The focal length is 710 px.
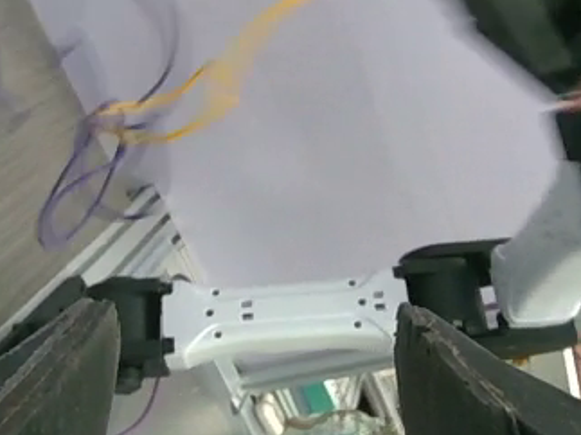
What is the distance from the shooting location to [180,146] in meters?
0.83

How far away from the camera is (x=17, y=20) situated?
72.2cm

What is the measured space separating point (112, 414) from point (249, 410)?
286 millimetres

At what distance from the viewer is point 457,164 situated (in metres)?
0.76

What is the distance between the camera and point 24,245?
644mm

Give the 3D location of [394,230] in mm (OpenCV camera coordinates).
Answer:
(119, 16, 812)

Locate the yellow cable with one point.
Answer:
(234, 69)

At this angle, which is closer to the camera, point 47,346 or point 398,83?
point 47,346

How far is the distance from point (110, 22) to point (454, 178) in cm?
41.5

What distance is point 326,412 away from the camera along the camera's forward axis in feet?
3.23

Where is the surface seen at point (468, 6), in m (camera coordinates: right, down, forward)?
(0.054, -0.064, 0.217)

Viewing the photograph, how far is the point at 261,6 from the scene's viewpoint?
2.419 feet

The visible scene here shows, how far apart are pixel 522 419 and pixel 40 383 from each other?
63mm

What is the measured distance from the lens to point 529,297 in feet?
1.64

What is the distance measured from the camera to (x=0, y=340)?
58.9cm

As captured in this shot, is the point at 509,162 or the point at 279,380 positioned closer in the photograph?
the point at 509,162

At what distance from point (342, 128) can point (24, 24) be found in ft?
1.16

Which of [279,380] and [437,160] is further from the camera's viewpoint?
[279,380]
